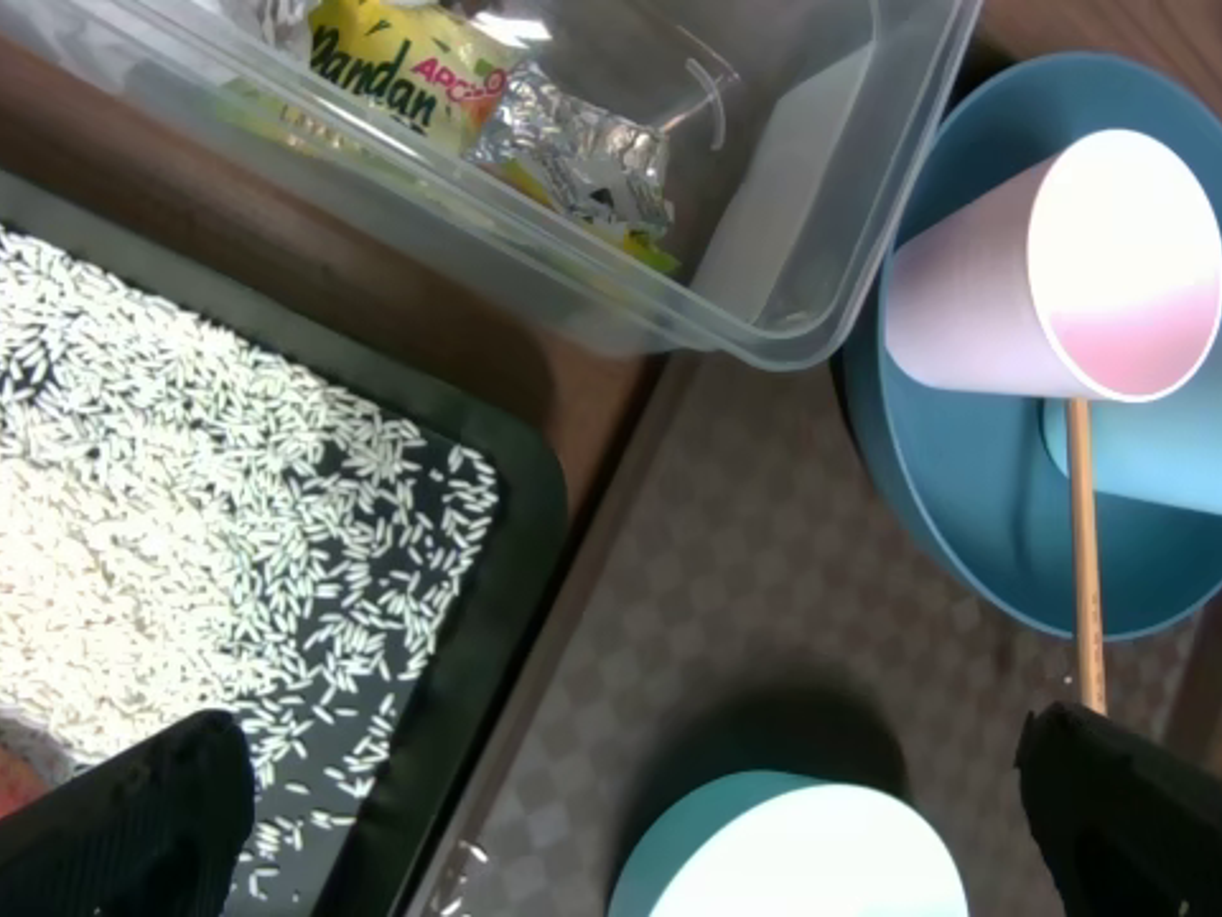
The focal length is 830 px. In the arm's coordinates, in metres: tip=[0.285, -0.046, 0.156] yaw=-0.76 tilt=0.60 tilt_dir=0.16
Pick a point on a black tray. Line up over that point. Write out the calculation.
Black tray: at (477, 612)
Spot straight below the gripper: (417, 578)
Gap right in the picture ≈ 0.019 m
Gap up in the picture ≈ -0.011 m
Picture right, in the arm's axes = (cos(yaw), sin(yaw)) = (cos(-0.76), sin(-0.76)) = (0.725, -0.689)
Picture up, in the arm's axes = (-sin(yaw), cos(yaw)) = (0.689, 0.725)
Move = gap right × picture right + gap up × picture up = 0.019 × (0.725, -0.689) + (-0.011) × (0.689, 0.725) = (0.006, -0.021) m
New position = tip + move = (0.285, -0.046) + (0.006, -0.021) = (0.291, -0.067) m
Length of the move = √(0.006² + (-0.021)²) = 0.022 m
Lined up to begin with (within 0.02 m)? 0.022 ≥ 0.02, so no
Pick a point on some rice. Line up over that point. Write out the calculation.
Rice: at (67, 459)
Spot straight below the gripper: (417, 578)
Gap right in the picture ≈ -0.089 m
Gap up in the picture ≈ 0.034 m
Picture right, in the arm's axes = (cos(yaw), sin(yaw)) = (cos(-0.76), sin(-0.76)) = (0.725, -0.689)
Picture up, in the arm's axes = (-sin(yaw), cos(yaw)) = (0.689, 0.725)
Move = gap right × picture right + gap up × picture up = -0.089 × (0.725, -0.689) + 0.034 × (0.689, 0.725) = (-0.041, 0.086) m
New position = tip + move = (0.285, -0.046) + (-0.041, 0.086) = (0.244, 0.040) m
Length of the move = √((-0.041)² + 0.086²) = 0.095 m
Lined up to begin with (within 0.02 m)? 0.095 ≥ 0.02, so no
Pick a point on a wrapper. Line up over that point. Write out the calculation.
Wrapper: at (408, 90)
Spot straight below the gripper: (417, 578)
Gap right in the picture ≈ -0.005 m
Gap up in the picture ≈ 0.140 m
Picture right, in the arm's axes = (cos(yaw), sin(yaw)) = (cos(-0.76), sin(-0.76)) = (0.725, -0.689)
Picture up, in the arm's axes = (-sin(yaw), cos(yaw)) = (0.689, 0.725)
Move = gap right × picture right + gap up × picture up = -0.005 × (0.725, -0.689) + 0.140 × (0.689, 0.725) = (0.093, 0.105) m
New position = tip + move = (0.285, -0.046) + (0.093, 0.105) = (0.378, 0.059) m
Length of the move = √(0.093² + 0.105²) = 0.140 m
Lined up to begin with (within 0.02 m)? 0.140 ≥ 0.02, so no
